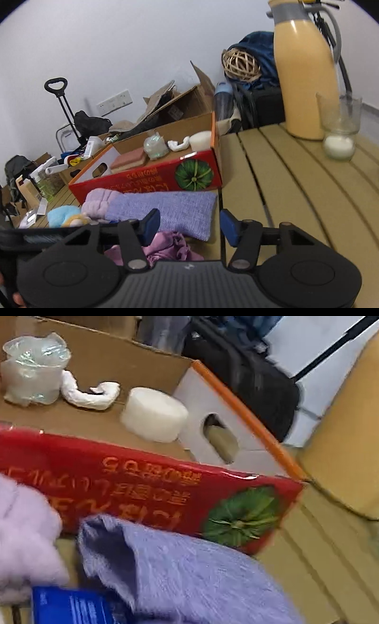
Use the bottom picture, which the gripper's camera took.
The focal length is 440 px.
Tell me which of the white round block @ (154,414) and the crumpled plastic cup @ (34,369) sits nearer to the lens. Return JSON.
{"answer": "crumpled plastic cup"}

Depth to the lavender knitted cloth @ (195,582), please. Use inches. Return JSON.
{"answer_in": 7.3}

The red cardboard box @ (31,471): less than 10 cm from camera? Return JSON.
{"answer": false}

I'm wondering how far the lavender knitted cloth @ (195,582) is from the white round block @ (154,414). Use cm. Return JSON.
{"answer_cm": 22.8}

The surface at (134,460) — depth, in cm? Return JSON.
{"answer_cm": 22.1}

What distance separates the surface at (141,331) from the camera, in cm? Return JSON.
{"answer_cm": 59.3}

